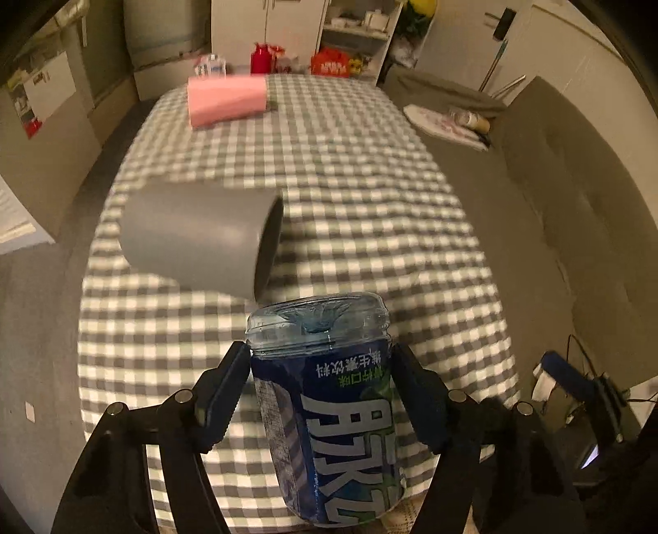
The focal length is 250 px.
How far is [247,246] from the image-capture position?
0.395ft

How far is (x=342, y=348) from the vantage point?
9.2cm

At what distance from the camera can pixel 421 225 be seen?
22.6cm

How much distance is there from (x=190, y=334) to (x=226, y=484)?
109mm

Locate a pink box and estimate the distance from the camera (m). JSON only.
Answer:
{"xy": [226, 101], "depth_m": 0.224}

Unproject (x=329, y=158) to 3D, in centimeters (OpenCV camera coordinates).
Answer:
(1.1, -13.1, 24.7)

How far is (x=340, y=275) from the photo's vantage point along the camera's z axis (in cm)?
19.3

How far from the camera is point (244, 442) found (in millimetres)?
135

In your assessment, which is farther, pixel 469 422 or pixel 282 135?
pixel 282 135

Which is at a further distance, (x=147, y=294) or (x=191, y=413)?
(x=147, y=294)

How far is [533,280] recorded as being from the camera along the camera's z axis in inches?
20.10

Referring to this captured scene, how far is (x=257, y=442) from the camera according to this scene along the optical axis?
0.446 ft

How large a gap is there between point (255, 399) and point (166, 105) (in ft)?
1.36

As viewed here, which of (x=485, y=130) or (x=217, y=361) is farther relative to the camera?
(x=485, y=130)

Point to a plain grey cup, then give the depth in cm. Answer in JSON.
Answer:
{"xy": [198, 238], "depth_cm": 12.0}

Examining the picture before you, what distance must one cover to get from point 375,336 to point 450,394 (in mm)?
37

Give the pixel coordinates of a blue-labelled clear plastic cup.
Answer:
[329, 403]

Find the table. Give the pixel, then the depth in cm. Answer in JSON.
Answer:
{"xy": [350, 185], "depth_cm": 23.4}

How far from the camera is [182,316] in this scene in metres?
0.16

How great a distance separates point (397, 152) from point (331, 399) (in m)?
0.29

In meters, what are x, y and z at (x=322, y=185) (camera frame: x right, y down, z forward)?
(0.003, -0.091, 0.228)
